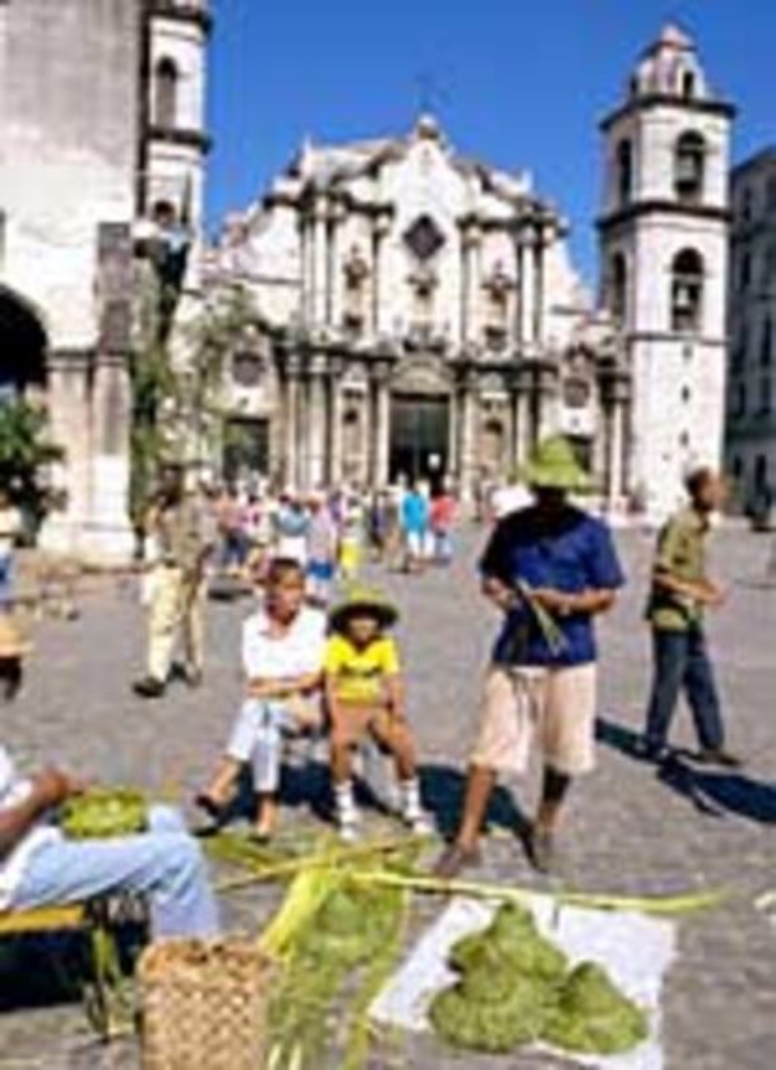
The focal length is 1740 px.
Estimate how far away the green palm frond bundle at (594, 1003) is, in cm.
535.9
